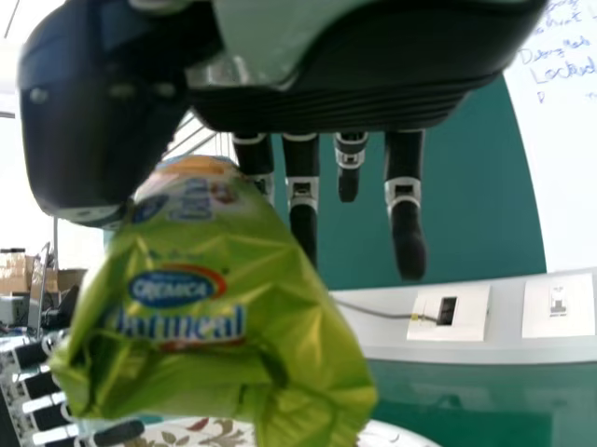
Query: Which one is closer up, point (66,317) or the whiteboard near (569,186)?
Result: The nearer one is the whiteboard near (569,186).
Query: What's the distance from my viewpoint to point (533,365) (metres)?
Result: 0.352 m from the camera.
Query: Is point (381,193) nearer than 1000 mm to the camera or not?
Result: Yes.
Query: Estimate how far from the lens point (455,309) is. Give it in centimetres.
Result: About 45.9 cm from the camera.
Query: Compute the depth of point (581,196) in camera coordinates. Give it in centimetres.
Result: Point (581,196) sits about 40.2 cm away.
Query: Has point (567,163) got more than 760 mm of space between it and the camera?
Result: No.
